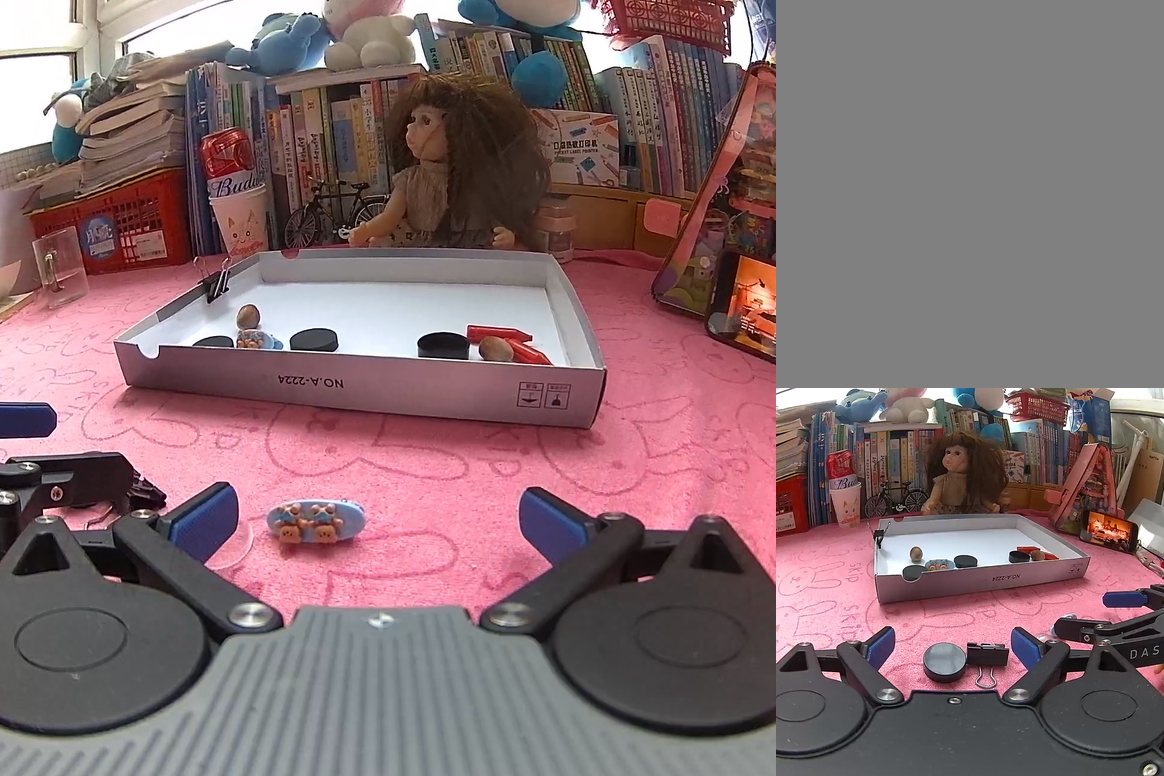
1. Does the black binder clip located at (x=987, y=655) appear deeper in the image than the doll located at (x=965, y=477)? Write 1 for yes and 0 for no.
0
2. Which sits further from the lens, the can located at (x=841, y=467) or the point at (x=1037, y=395)?
point at (x=1037, y=395)
3. Find the distance between the black disc located at (x=945, y=662) and the camera. Use cm. Leave out the unit.
16.1
4. Depth reading at the lit phone located at (x=1108, y=531) in cm? Leave out the unit.
45.8
5. Along the viewing direction, how far away is the point at (x=784, y=477) in cm? Leave out the unit.
33.9
6. Is the shallow white box located at (x=986, y=579) located more distant from the camera compared to the pink toy house located at (x=1090, y=486)? Write 1 for yes and 0 for no.
0
